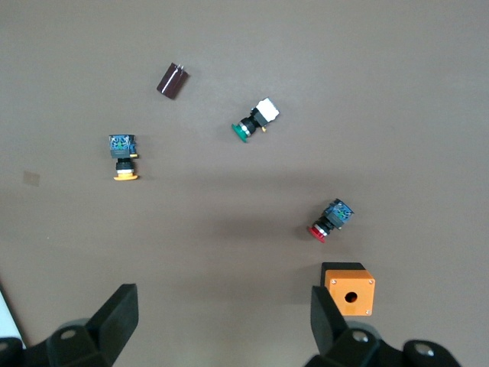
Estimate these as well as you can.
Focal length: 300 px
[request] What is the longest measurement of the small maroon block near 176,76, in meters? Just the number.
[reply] 0.053
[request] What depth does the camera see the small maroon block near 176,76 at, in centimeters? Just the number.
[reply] 47.9
